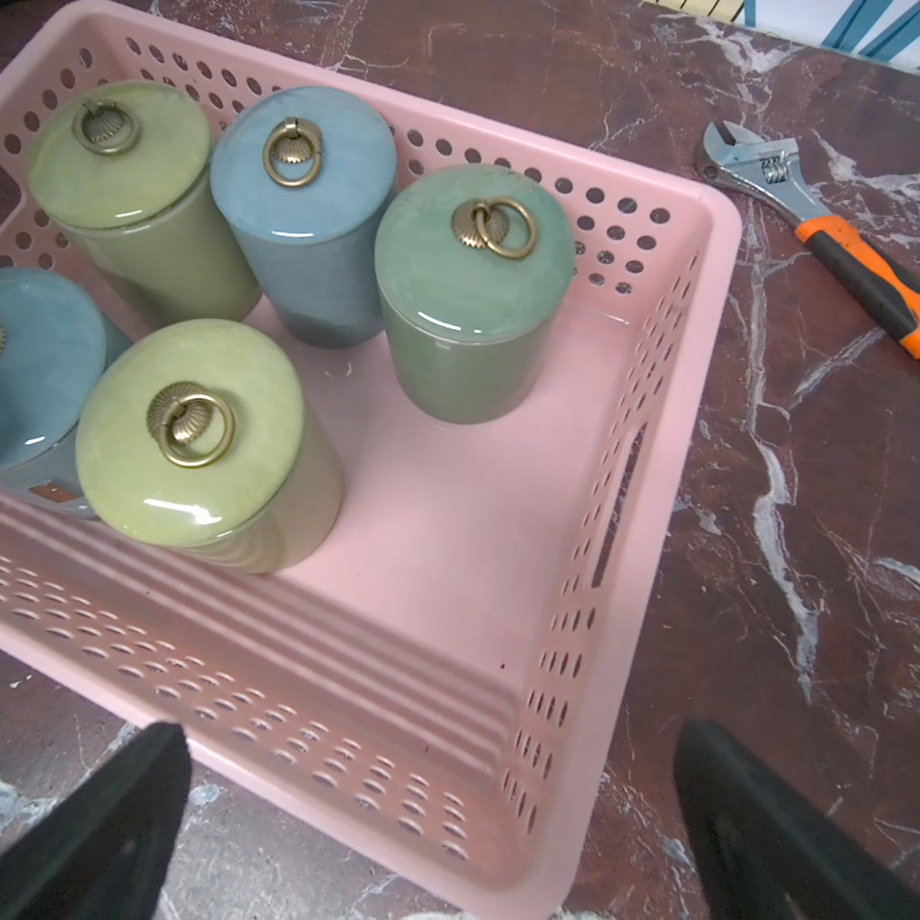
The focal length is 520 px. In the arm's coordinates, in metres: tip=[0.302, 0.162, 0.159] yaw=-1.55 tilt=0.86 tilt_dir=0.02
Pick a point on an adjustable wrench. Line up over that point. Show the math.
Adjustable wrench: pixel (853, 255)
Going straight down, the gripper lands at: (429, 711)
Error right in the image ≈ 0.235 m
Error up in the image ≈ 0.217 m
Image right, in the arm's axes = (cos(yaw), sin(yaw)) = (cos(-1.55), sin(-1.55)) = (0.021, -1.000)
Image up, in the arm's axes = (-sin(yaw), cos(yaw)) = (1.000, 0.021)
Move = error right * image right + error up * image up = 0.235 * (0.021, -1.000) + 0.217 * (1.000, 0.021) = (0.222, -0.230) m
Goal = tip + move = (0.302, 0.162) + (0.222, -0.230) = (0.524, -0.068) m
Distance to move = sqrt(0.222^2 + (-0.230)^2) = 0.320 m
Lined up before moving (within 0.02 m)? 0.320 >= 0.02, so no
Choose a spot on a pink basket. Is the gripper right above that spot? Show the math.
Pink basket: pixel (721, 238)
Going straight down, the gripper lands at: (429, 711)
Error right in the image ≈ 0.115 m
Error up in the image ≈ 0.166 m
Image right, in the arm's axes = (cos(yaw), sin(yaw)) = (cos(-1.55), sin(-1.55)) = (0.021, -1.000)
Image up, in the arm's axes = (-sin(yaw), cos(yaw)) = (1.000, 0.021)
Move = error right * image right + error up * image up = 0.115 * (0.021, -1.000) + 0.166 * (1.000, 0.021) = (0.168, -0.112) m
Goal = tip + move = (0.302, 0.162) + (0.168, -0.112) = (0.470, 0.050) m
Distance to move = sqrt(0.168^2 + (-0.112)^2) = 0.202 m
Lined up (within 0.02 m)? 0.202 >= 0.02, so no
